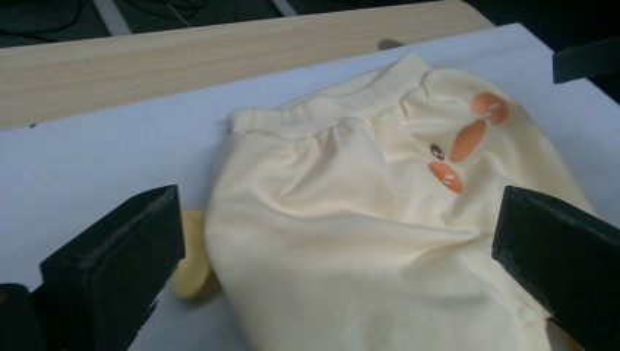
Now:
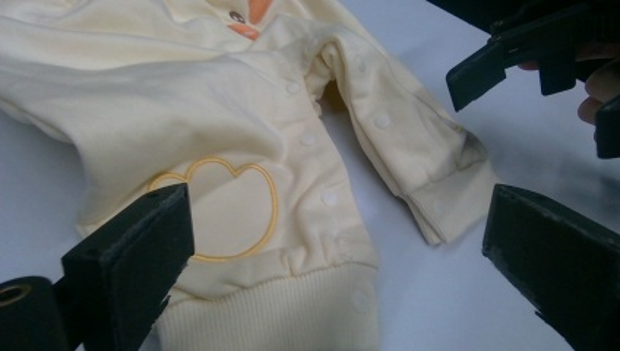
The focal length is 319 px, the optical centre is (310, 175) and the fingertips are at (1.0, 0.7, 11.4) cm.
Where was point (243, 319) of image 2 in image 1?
out of view
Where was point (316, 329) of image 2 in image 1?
out of view
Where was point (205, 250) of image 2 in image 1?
out of view
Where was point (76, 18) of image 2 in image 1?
[310, 192]
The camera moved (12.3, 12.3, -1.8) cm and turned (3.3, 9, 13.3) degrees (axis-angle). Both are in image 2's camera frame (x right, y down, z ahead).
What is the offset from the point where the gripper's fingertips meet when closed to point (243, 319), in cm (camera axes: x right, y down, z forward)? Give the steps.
Match in image 1: out of view, so can't triangulate
Estimated depth: about 12.5 cm
Right of the camera = (x - centre x) * depth / focal length = (243 - 310) * 12.5 / 319 = -2.6 cm
Down from the camera = (y - centre y) * depth / focal length = (319 - 175) * 12.5 / 319 = 5.6 cm
From the fingertips = (right, down, depth) - fingertips = (-2.6, 5.6, 12.5) - (1.0, 0.7, 11.4) = (-3.6, 4.9, 1.1) cm
Between the fingers? no
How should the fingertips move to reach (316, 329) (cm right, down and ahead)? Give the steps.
Match in image 1: out of view, so can't triangulate
Estimated depth: about 13.0 cm
Right of the camera = (x - centre x) * depth / focal length = (316 - 310) * 13.0 / 319 = 0.2 cm
Down from the camera = (y - centre y) * depth / focal length = (329 - 175) * 13.0 / 319 = 6.3 cm
From the fingertips = (right, down, depth) - fingertips = (0.2, 6.3, 13.0) - (1.0, 0.7, 11.4) = (-0.8, 5.6, 1.6) cm
Between the fingers? no
